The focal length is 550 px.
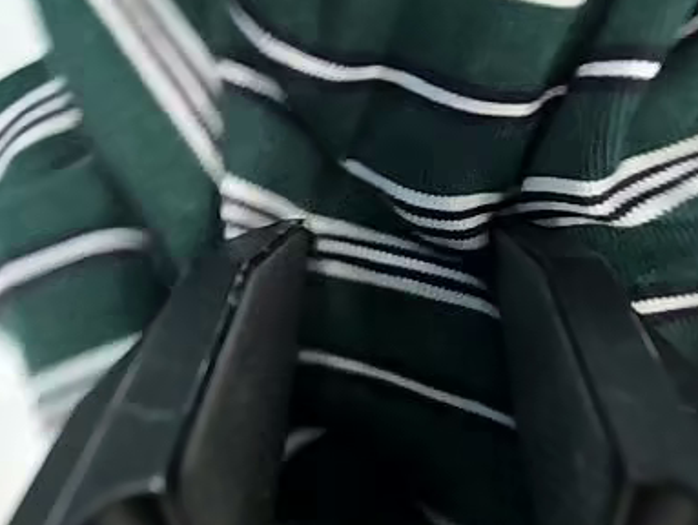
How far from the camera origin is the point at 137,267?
0.095m

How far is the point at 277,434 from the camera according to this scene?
0.265 feet

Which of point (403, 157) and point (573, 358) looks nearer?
point (573, 358)

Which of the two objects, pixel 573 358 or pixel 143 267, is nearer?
pixel 573 358

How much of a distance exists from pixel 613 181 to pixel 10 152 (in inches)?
3.88

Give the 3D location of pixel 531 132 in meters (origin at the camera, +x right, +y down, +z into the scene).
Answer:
(0.027, -0.020, 0.081)

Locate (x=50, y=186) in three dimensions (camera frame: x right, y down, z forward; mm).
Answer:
(-50, -13, 95)

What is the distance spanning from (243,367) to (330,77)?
0.146ft

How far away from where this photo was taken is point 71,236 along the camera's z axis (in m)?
0.094

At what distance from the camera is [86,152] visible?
0.097 m

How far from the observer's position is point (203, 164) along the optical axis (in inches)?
3.71

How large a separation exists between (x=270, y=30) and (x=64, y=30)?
0.130 feet

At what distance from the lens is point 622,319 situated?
0.064m

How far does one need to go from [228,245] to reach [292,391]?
28mm

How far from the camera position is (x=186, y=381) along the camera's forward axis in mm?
62

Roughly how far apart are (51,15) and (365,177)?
61 millimetres

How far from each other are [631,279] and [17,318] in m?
0.097

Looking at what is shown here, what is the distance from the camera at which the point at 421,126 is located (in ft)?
0.271

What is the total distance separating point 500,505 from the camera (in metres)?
0.085

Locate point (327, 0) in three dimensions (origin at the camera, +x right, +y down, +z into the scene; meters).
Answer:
(-0.003, -0.039, 0.079)
